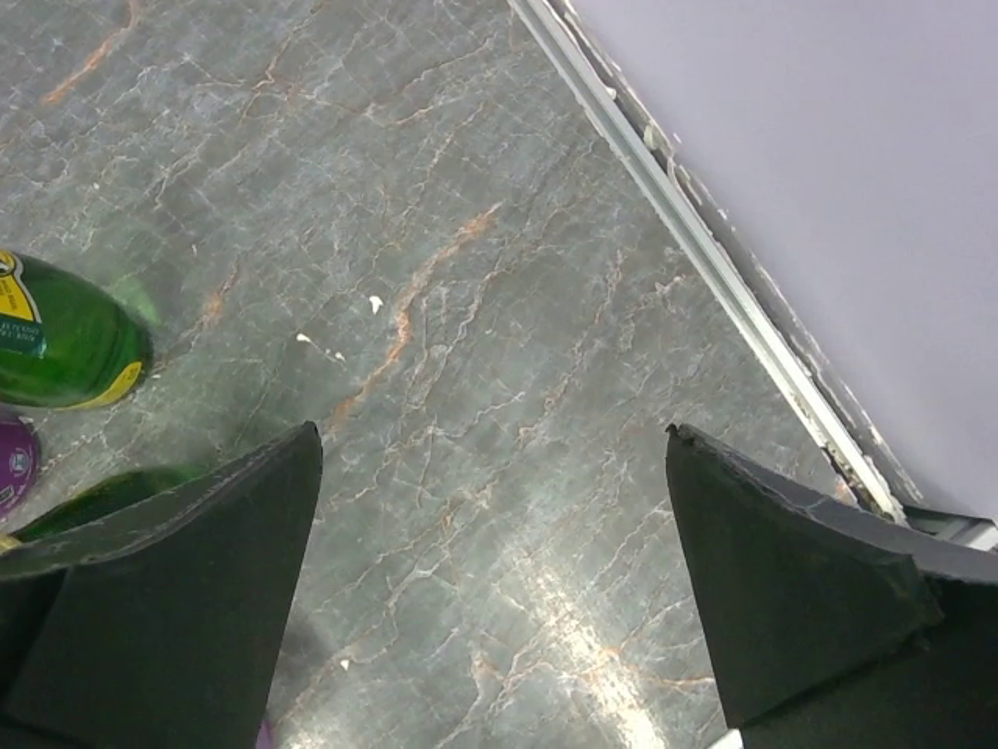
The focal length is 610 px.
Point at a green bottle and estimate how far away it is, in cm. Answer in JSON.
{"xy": [74, 351], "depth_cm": 27.6}
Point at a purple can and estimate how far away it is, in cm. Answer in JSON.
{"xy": [19, 445], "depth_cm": 31.9}
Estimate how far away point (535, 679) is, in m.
0.341
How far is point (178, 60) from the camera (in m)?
0.383
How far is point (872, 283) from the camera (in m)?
0.342
